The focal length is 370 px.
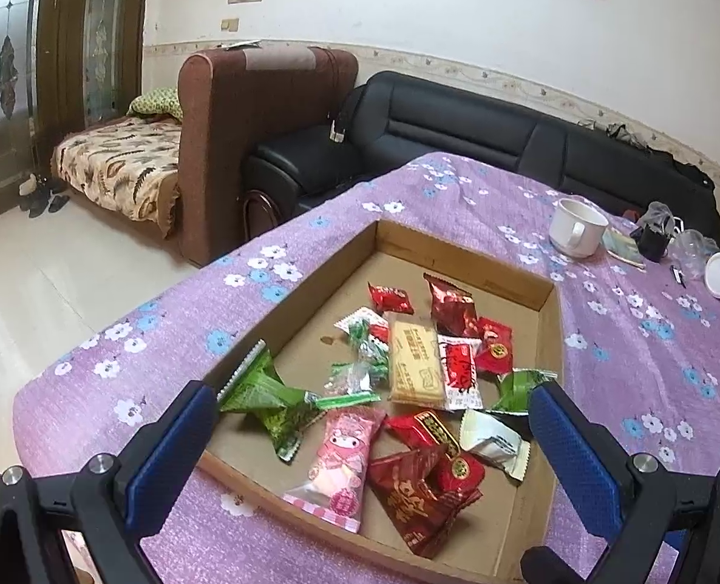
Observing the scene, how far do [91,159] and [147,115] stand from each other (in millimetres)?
757

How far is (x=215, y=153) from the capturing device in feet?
3.999

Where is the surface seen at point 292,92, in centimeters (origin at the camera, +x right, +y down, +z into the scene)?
(-28.5, -82.4, 138.3)

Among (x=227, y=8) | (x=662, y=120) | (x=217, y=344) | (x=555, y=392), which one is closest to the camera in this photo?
(x=555, y=392)

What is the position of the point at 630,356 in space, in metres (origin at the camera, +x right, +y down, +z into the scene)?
(0.284, 0.073, 0.317)

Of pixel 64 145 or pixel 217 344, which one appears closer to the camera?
pixel 217 344

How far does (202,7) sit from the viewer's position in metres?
1.906

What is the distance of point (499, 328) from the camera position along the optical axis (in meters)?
0.303

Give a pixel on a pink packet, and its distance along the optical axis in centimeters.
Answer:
(340, 461), 18.5 centimeters

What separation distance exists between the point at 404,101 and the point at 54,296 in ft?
6.006

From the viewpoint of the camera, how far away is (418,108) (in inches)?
59.09

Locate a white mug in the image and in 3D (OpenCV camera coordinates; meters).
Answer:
(577, 227), at (0.286, -0.082, 0.429)

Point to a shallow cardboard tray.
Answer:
(549, 361)

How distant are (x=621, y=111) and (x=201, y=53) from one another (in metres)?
1.764

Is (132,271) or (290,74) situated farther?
(132,271)

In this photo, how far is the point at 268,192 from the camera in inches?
53.59

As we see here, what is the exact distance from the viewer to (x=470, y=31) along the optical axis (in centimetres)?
140.6

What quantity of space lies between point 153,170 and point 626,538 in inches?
69.00

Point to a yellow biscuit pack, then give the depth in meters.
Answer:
(416, 361), 0.252 meters

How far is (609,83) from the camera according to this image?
4.026 feet

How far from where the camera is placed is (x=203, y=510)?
0.164 m
